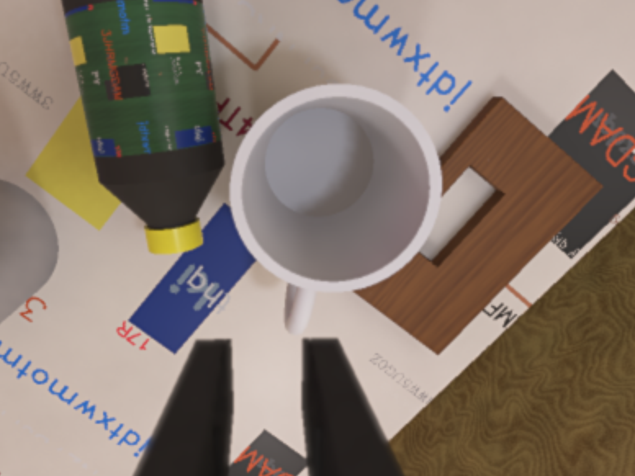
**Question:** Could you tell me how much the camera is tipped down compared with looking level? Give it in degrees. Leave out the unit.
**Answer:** 73

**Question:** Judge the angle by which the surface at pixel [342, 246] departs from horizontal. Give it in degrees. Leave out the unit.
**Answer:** 85

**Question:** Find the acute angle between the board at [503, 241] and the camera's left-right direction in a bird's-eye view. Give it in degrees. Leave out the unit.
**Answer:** 51

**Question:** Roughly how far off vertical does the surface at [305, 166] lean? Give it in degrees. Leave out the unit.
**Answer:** 90

